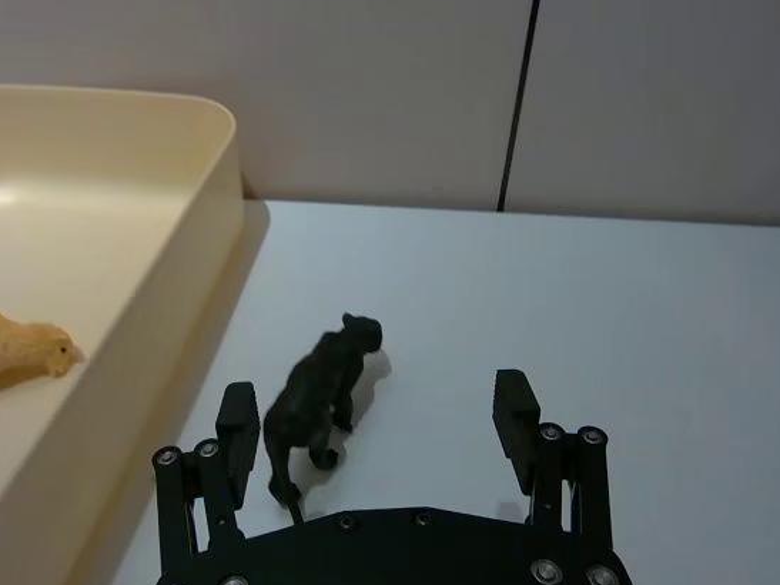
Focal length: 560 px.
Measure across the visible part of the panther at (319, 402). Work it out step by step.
True size ≈ 8.9 cm
Edges: (273, 495), (362, 317)
Apparent size = √((362 - 273)² + (495 - 317)²) = 199 px
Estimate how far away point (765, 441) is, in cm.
26.3
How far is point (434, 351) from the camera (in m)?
0.311
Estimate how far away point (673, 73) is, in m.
0.319
